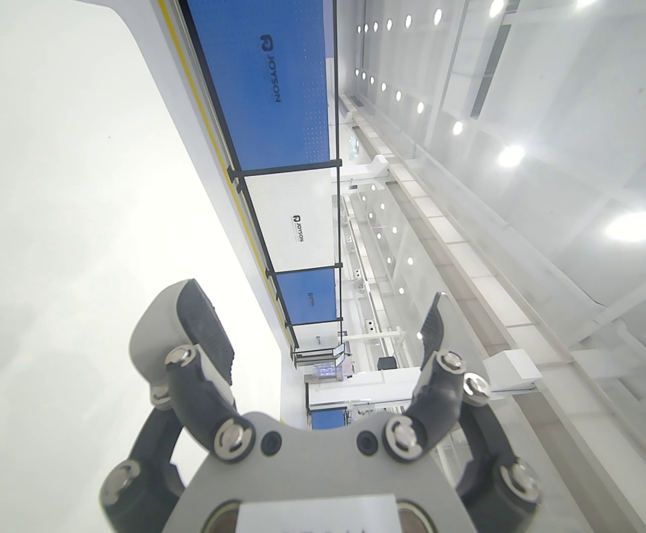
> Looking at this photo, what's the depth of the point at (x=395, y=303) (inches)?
240.0in
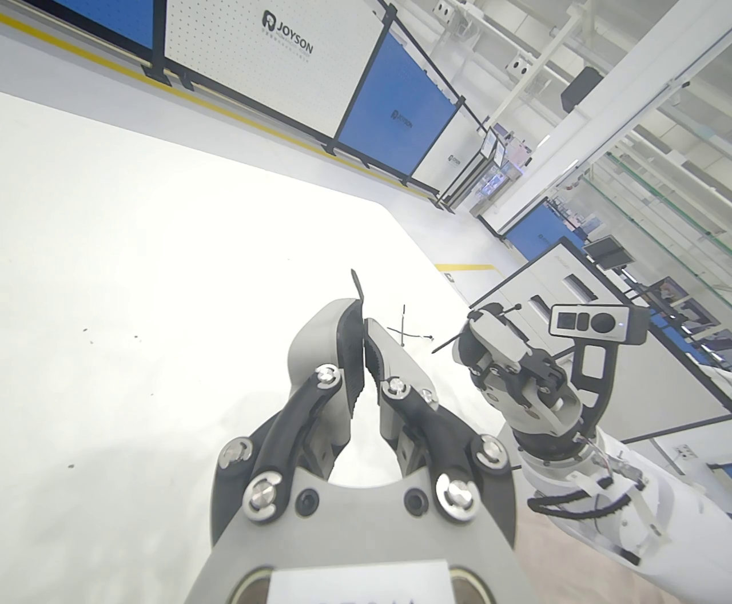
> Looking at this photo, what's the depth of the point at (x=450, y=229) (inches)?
111.7in
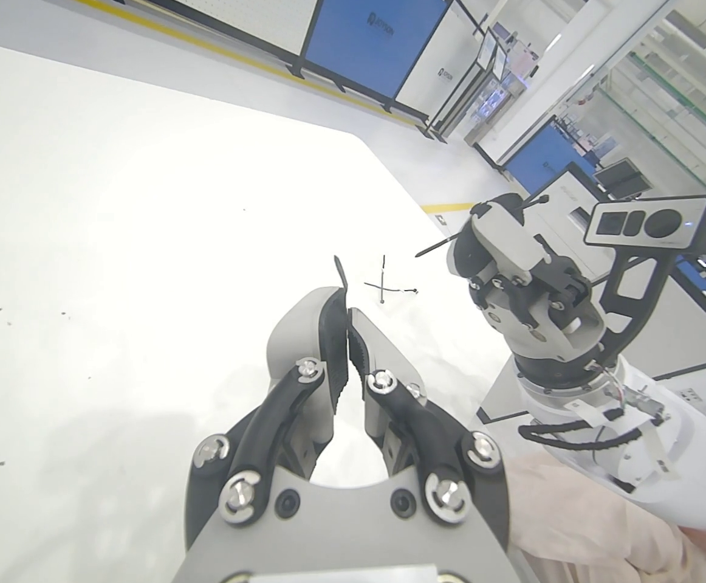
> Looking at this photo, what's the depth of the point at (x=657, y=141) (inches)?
127.4in
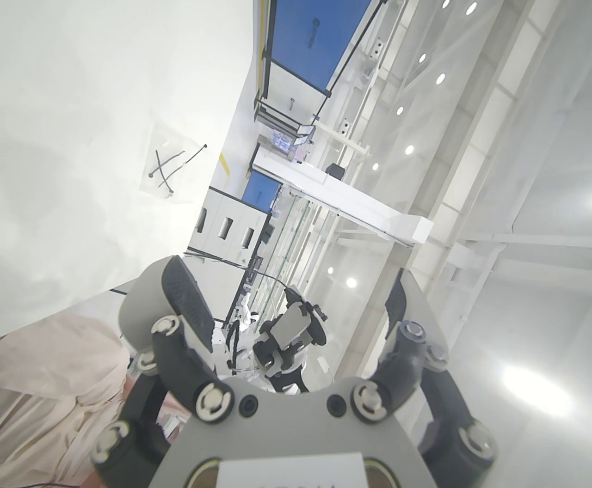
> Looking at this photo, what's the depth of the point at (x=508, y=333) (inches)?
108.4in
